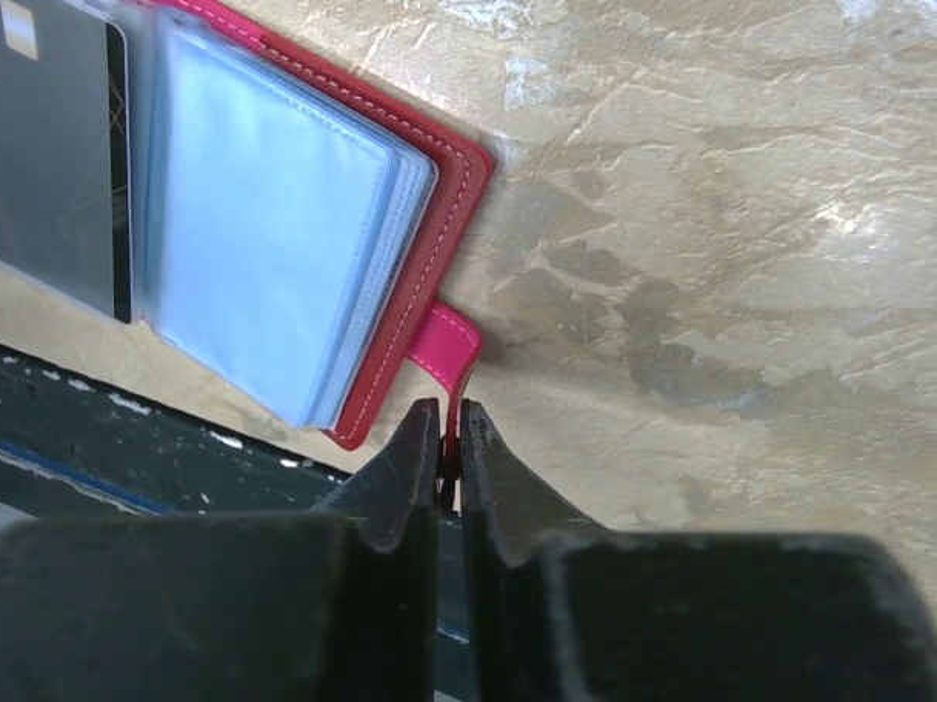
[request] By how much should the gripper move forward to bring its tips level with the black credit card at (x=39, y=62)? Answer in inches. Reply in plain English.
[reply] 2.2in more.
[request] For alignment with the black credit card at (x=39, y=62), what lateral step should the arm take? Answer in inches. Reply in plain English.
[reply] Roughly 3.8in left.
